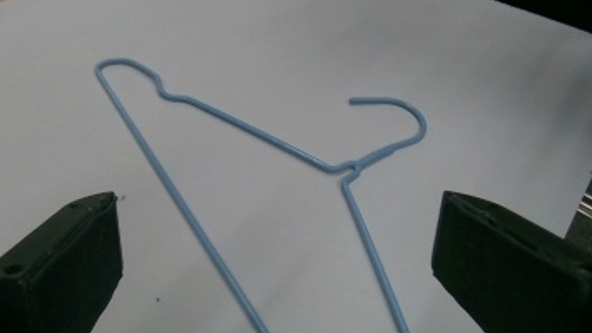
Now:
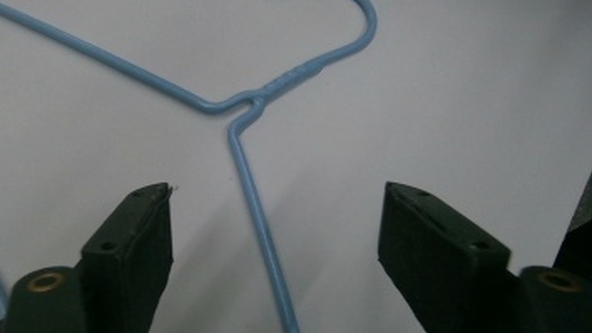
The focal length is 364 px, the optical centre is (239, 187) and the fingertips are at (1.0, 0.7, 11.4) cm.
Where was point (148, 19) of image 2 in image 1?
[286, 114]
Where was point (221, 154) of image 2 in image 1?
[338, 196]
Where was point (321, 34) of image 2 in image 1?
[392, 131]
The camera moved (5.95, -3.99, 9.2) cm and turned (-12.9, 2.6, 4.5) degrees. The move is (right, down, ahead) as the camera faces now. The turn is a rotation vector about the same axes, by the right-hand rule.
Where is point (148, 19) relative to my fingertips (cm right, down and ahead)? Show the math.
Match in image 1: (286, 114)
Lens distortion: small
With the camera's turn undone = (286, 114) rotated by (12.9, -2.6, -4.5) degrees = (263, 21)
Parallax in x = 263 - 148 = 115 px
Pixels from centre = 263 - 239 = 24 px
Depth = (focal length · move right - pixels from centre · move ahead) / parallax = (364 · 5.95 - 24 · 9.2) / 115 = (2165.8 - 220.8) / 115 = 1945 / 115 = 16.9 cm
Right of the camera = (x - centre x) · depth / focal length = (148 - 239) · 16.9 / 364 = -4.2 cm
Down from the camera = (y - centre y) · depth / focal length = (19 - 187) · 16.9 / 364 = -7.8 cm
Offset = (right, down, depth) - fingertips = (-4.2, -7.8, 16.9) - (1.0, 0.7, 11.4) = (-5.2, -8.5, 5.5) cm
Between the fingers? no
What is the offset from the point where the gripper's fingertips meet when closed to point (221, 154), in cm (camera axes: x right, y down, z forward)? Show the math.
Match in image 1: (338, 196)
Lens distortion: small
With the camera's turn undone = (338, 196) rotated by (12.9, -2.6, -4.5) degrees = (320, 106)
Parallax in x = 320 - 221 = 99 px
Pixels from centre = 320 - 239 = 81 px
Depth = (focal length · move right - pixels from centre · move ahead) / parallax = (364 · 5.95 - 81 · 9.2) / 99 = (2165.8 - 745.2) / 99 = 1420.6 / 99 = 14.3 cm
Right of the camera = (x - centre x) · depth / focal length = (221 - 239) · 14.3 / 364 = -0.7 cm
Down from the camera = (y - centre y) · depth / focal length = (154 - 187) · 14.3 / 364 = -1.3 cm
Offset = (right, down, depth) - fingertips = (-0.7, -1.3, 14.3) - (1.0, 0.7, 11.4) = (-1.7, -2.0, 2.9) cm
Between the fingers? no
